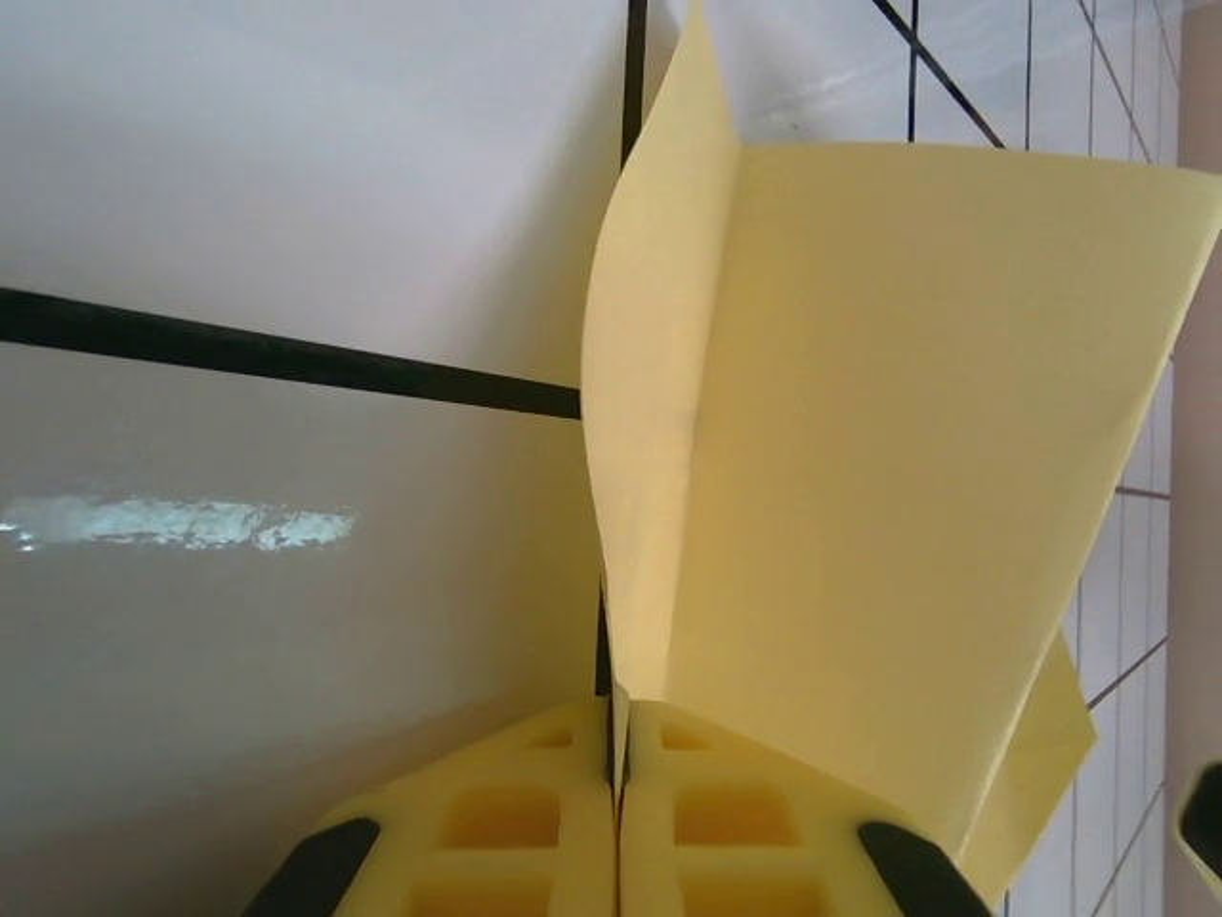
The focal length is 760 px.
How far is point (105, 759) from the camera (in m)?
0.06
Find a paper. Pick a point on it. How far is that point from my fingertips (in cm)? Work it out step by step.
Where the fingertips would meet: pixel (618, 738), depth ≈ 9.4 cm
Paper: pixel (871, 362), depth ≈ 10.6 cm
Ahead = object depth − fingertip depth = 10.6 − 9.4 = 1.2 cm
Right of the fingertips ≈ 3.6 cm
Down from the fingertips ≈ -4.8 cm
Distance = √(ahead² + right² + down²) = √(1.2² + 3.6² + (-4.8)²) = 6.1 cm
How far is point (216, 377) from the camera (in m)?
0.07
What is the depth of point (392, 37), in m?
0.08
